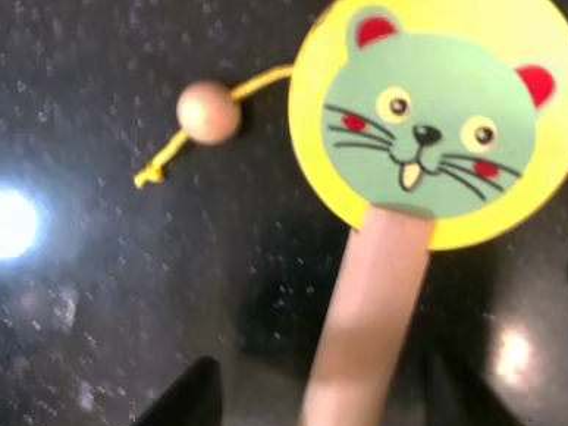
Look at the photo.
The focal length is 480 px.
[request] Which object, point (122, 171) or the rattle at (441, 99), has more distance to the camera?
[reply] That's point (122, 171).
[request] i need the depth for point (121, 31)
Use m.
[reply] Close to 0.100 metres.
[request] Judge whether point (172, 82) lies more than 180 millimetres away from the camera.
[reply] no
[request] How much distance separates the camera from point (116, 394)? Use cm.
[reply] Depth: 11.5 centimetres.
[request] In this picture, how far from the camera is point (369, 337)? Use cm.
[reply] Maybe 8.2 centimetres.
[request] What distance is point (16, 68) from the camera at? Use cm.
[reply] Approximately 10.6 centimetres.
